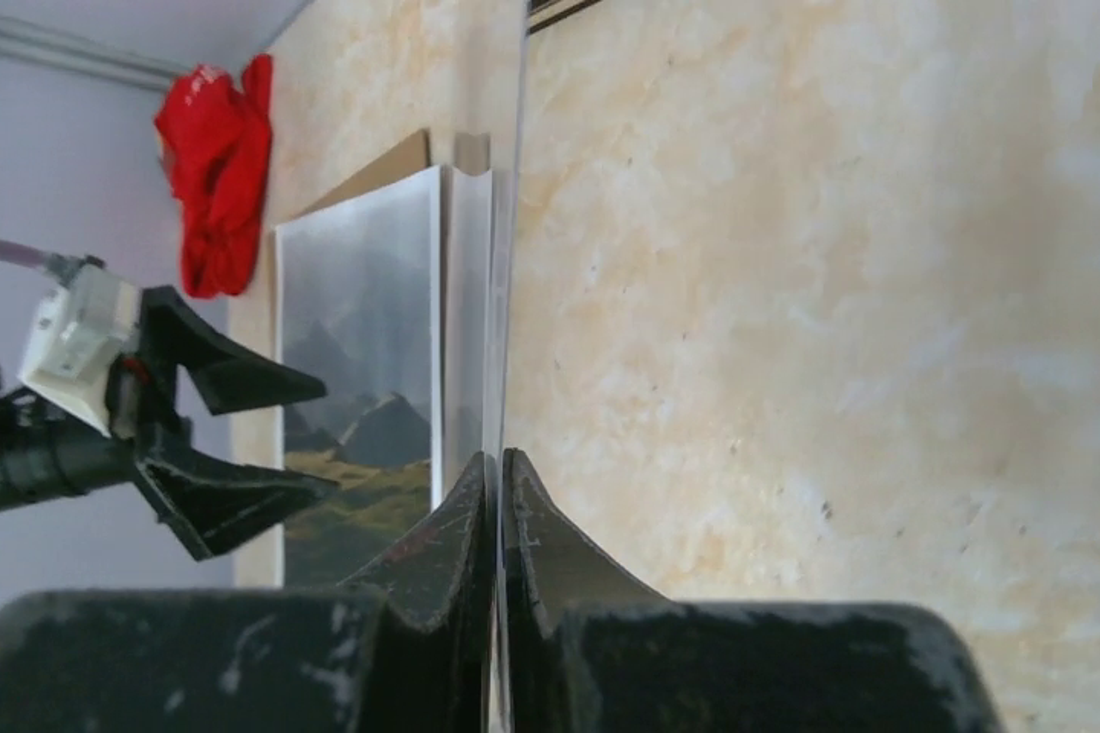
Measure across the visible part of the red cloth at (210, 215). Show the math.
True size ≈ 23.9 cm
Endpoints: (209, 297), (214, 68)
Size in the image = √((214 - 209)² + (297 - 68)²) = 229 px
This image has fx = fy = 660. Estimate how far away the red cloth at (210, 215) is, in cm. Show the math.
Distance = focal length · true size / size in the image = 660 · 23.9 / 229 = 68.9 cm
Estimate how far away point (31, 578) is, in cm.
72.3
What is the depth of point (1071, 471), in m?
0.19
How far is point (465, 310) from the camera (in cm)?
44.0
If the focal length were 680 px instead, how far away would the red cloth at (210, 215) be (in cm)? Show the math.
Distance = focal length · true size / size in the image = 680 · 23.9 / 229 = 71.0 cm
